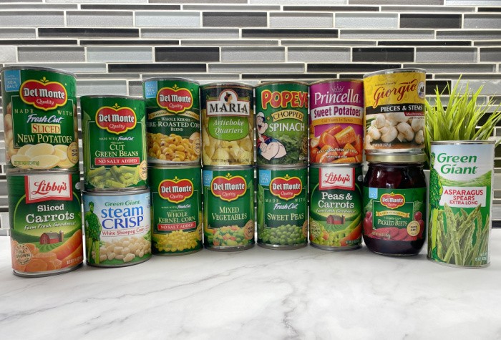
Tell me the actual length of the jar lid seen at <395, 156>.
0.074 metres
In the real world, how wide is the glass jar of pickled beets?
0.078 metres
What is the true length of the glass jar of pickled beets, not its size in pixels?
0.129 metres
